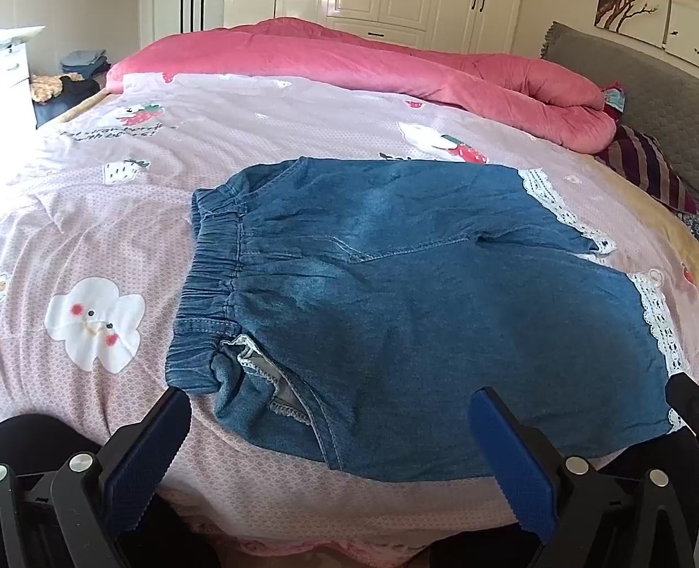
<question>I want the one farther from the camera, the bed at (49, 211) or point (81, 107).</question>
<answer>Point (81, 107) lies farther out.</answer>
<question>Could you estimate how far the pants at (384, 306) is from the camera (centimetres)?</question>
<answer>About 23 centimetres.</answer>
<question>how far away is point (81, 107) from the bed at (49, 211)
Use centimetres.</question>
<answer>About 57 centimetres, straight-line.</answer>
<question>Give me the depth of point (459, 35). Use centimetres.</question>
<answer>About 219 centimetres from the camera.</answer>
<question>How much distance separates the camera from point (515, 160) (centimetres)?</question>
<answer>54 centimetres.</answer>
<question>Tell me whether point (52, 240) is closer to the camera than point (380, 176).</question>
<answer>Yes</answer>
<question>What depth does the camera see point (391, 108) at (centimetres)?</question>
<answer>Roughly 63 centimetres from the viewpoint.</answer>
